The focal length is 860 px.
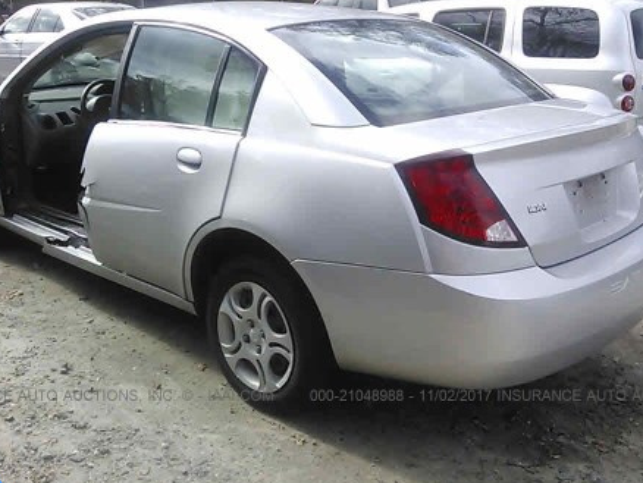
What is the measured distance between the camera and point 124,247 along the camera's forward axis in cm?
416

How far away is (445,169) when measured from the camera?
9.80 ft

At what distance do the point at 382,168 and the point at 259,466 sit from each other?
1232 mm

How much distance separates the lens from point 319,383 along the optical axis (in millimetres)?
3462

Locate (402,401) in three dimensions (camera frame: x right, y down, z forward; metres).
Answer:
(0.36, 0.70, 3.82)

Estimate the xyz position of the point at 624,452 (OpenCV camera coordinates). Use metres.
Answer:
(1.18, 0.82, 3.42)

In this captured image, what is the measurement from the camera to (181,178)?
12.3ft

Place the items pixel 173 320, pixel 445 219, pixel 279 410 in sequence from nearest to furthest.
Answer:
pixel 445 219, pixel 279 410, pixel 173 320

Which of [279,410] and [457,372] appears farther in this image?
[279,410]

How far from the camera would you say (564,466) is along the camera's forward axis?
130 inches

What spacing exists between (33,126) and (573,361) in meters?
3.68

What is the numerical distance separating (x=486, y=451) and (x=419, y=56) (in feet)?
5.81

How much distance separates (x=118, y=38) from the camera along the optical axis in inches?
185

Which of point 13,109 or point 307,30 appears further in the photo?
point 13,109

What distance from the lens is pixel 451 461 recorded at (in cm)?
334

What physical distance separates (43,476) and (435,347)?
154 cm

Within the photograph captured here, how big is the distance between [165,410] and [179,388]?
8.1 inches

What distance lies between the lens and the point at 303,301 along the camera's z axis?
10.9ft

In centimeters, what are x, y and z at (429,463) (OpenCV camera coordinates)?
(41, 85, 333)

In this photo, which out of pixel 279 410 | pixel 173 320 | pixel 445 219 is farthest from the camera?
pixel 173 320

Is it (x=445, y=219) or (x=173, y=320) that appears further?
(x=173, y=320)

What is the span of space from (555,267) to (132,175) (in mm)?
1979

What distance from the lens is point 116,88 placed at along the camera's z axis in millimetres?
4275
